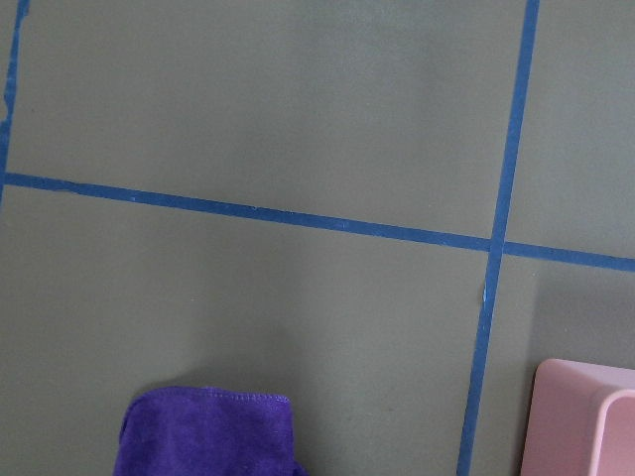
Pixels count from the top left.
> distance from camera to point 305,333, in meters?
Roughly 0.363 meters
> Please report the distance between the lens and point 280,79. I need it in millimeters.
Roughly 361 millimeters
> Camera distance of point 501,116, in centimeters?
Roughly 35.6 centimeters
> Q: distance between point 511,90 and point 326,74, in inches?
Roughly 5.7 inches
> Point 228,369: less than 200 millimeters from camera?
No
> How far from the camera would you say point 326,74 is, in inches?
Roughly 14.2 inches
